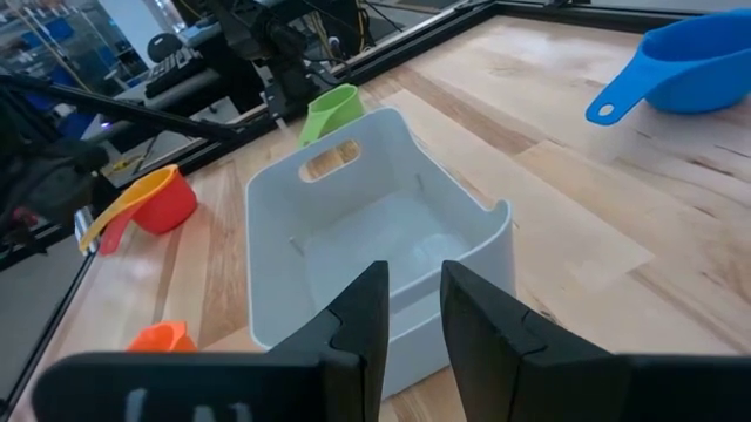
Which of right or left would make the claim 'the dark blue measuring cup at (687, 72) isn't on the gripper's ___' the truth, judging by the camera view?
left

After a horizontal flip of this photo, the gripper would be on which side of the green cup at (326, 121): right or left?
left

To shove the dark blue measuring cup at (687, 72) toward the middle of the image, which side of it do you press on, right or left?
right

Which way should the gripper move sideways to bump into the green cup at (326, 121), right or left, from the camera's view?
left

